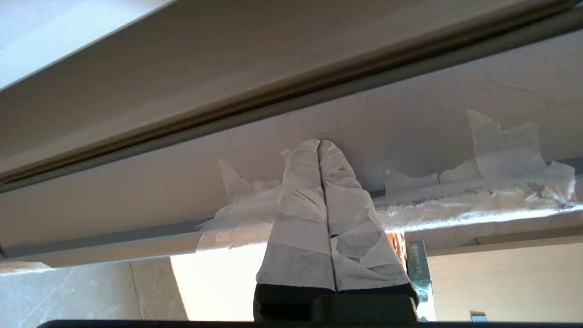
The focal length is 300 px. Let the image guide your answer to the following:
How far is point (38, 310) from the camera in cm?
90.7

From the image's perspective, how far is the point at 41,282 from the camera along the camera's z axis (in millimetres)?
932

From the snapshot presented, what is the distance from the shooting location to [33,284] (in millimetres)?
914

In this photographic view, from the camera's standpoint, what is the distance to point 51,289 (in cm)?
95.0

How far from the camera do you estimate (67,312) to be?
964 mm

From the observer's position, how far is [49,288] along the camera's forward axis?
37.24 inches
